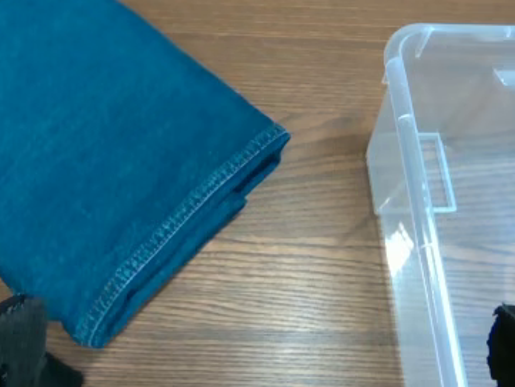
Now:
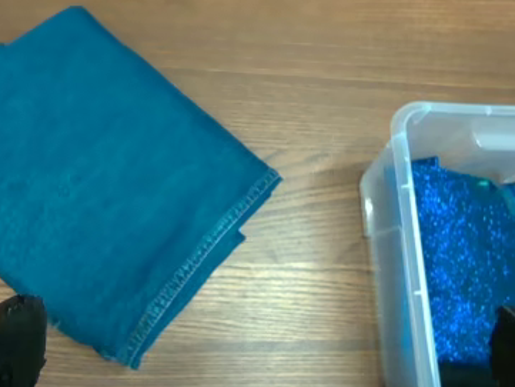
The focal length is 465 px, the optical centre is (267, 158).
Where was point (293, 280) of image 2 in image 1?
[308, 258]
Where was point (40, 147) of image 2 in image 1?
[18, 98]
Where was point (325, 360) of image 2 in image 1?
[349, 356]
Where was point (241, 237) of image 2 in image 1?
[241, 201]
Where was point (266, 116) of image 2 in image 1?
[277, 79]
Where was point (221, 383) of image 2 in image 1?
[217, 379]
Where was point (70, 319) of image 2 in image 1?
[27, 282]
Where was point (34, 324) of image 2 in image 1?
on the gripper
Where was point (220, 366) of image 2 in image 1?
[216, 357]
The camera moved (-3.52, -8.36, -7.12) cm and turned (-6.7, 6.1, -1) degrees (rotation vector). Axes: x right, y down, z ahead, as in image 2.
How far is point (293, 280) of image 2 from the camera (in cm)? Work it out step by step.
Same point in image 1: (308, 258)
Lens distortion: small
Corrected for the turn = (308, 258) rotated by (6.7, -6.1, 1) degrees = (257, 202)
Parallax in y = 202 - 280 = -78 px
Pixels from centre = 202 - 158 = 44 px
Depth = (focal length × move down - pixels from centre × move ahead) / parallax = (465 × (-8.36) - 44 × (-7.12)) / (-78) = (-3887.4 - (-313.28)) / (-78) = -3574.12 / (-78) = 45.8 cm
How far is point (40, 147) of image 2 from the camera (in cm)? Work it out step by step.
Same point in image 1: (18, 98)
Lens distortion: small
Corrected for the turn = (18, 98) rotated by (6.7, -6.1, 1) degrees = (-55, 30)
Parallax in y = 30 - 147 = -117 px
Pixels from centre = 30 - 158 = -128 px
Depth = (focal length × move down - pixels from centre × move ahead) / parallax = (465 × (-8.36) - (-128) × (-7.12)) / (-117) = (-3887.4 - 911.36) / (-117) = -4798.76 / (-117) = 41.0 cm
